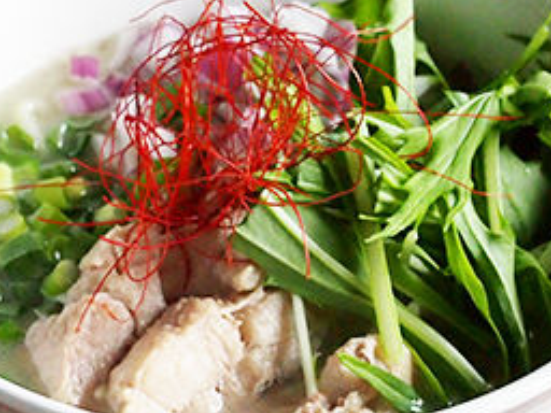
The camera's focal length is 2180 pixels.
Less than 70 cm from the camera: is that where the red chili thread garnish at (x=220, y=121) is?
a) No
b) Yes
b)
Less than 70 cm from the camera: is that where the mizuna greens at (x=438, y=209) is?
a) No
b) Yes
b)
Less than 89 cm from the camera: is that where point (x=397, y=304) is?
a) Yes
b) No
a)
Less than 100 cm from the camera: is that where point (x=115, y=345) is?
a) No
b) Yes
b)
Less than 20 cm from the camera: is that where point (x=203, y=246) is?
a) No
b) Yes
a)
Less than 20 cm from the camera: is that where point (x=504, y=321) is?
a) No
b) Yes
a)
